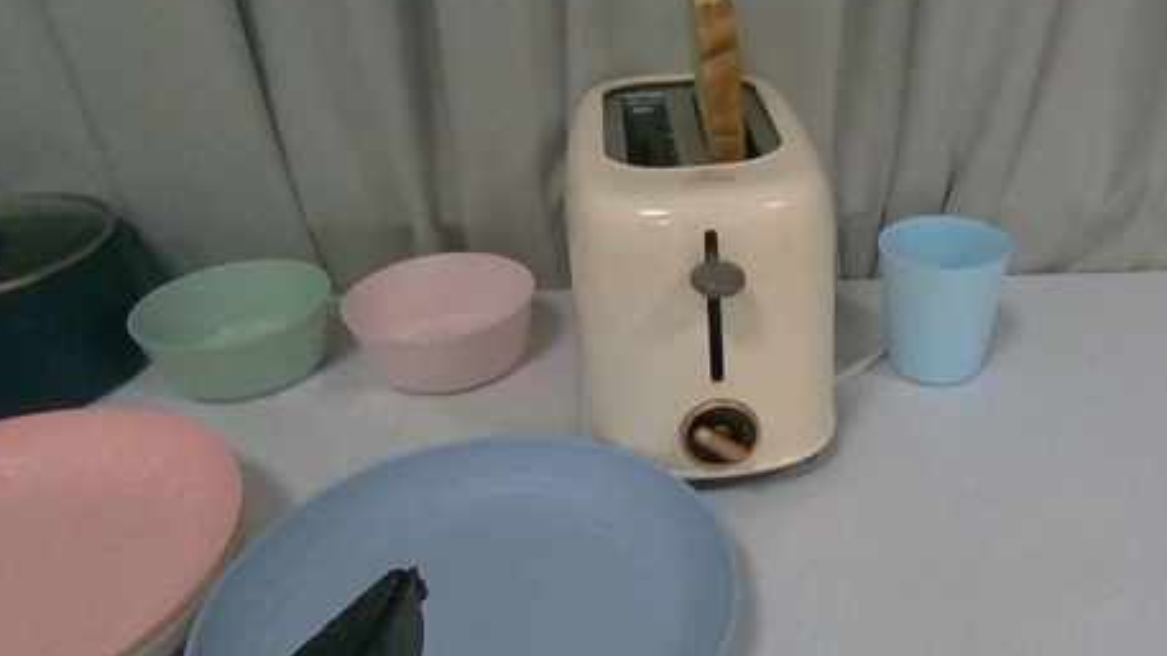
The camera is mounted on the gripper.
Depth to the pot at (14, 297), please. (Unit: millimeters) 561 millimeters
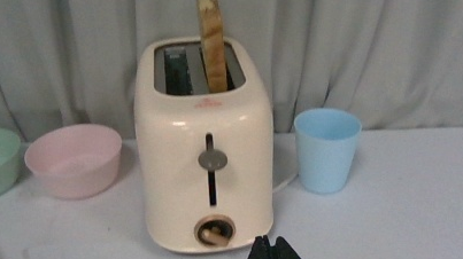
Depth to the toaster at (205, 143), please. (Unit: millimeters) 392 millimeters
